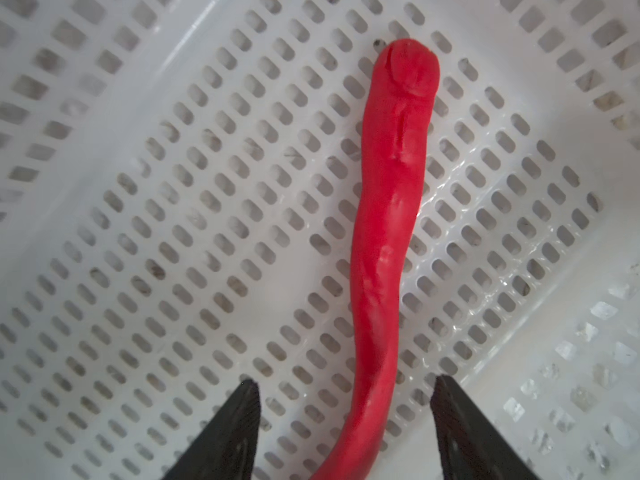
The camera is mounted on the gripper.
Question: Suppose the image is mirrored so that its left and right trade places. Is the white perforated basket at <146, 83> then on the left or right side? Return JSON.
Answer: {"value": "right"}

Question: Would someone who claims the white perforated basket at <146, 83> lies left of the image centre be mistaken? Return JSON.
Answer: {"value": "no"}

